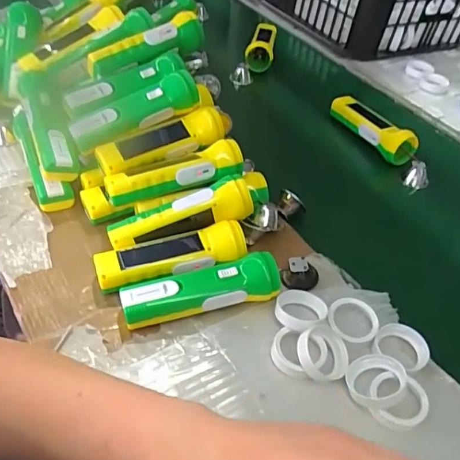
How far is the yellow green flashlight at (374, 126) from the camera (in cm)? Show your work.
Opposite edges: (330, 106), (415, 154)
Actual size ≈ 15.9 cm
Size in the image = √((415 − 330)² + (154 − 106)²) = 98 px
Focal length ≈ 460 px
Depth = focal length × actual size ÷ size in the image = 460 × 15.9 ÷ 98 = 74.6 cm
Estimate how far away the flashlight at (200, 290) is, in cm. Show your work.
Opposite edges: (122, 306), (280, 271)
Actual size ≈ 17.0 cm
Size in the image = √((280 − 122)² + (306 − 271)²) = 162 px
Depth = focal length × actual size ÷ size in the image = 460 × 17.0 ÷ 162 = 48.3 cm
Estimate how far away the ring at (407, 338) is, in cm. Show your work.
Opposite edges: (377, 331), (429, 359)
Actual size ≈ 6.0 cm
Size in the image = √((429 − 377)² + (359 − 331)²) = 59 px
Depth = focal length × actual size ÷ size in the image = 460 × 6.0 ÷ 59 = 46.8 cm
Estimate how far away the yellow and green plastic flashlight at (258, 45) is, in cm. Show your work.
Opposite edges: (263, 22), (257, 74)
Actual size ≈ 10.5 cm
Size in the image = √((263 − 257)² + (74 − 22)²) = 52 px
Depth = focal length × actual size ÷ size in the image = 460 × 10.5 ÷ 52 = 92.9 cm
